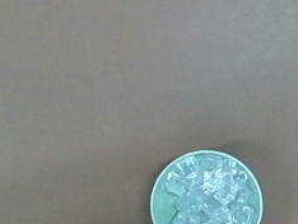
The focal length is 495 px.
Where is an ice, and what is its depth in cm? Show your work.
Position in the image: (211, 201)
Edges: (177, 208), (249, 199)
Apparent size = sqrt((249 - 177)^2 + (208 - 199)^2) = 73 px
Actual size ≈ 8.8 cm
Distance from the camera = focal length * actual size / apparent size = 495 * 8.8 / 73 = 59.7 cm
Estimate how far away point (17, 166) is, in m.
0.641
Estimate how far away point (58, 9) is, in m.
0.630
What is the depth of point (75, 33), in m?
0.631
